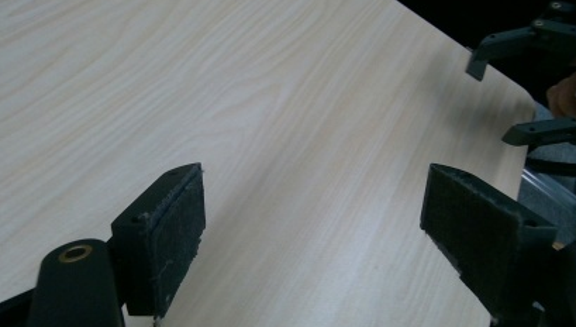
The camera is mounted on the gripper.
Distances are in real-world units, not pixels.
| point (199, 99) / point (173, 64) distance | 4.1 centimetres |
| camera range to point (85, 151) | 20.3 centimetres |
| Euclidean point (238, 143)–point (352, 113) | 10.9 centimetres |
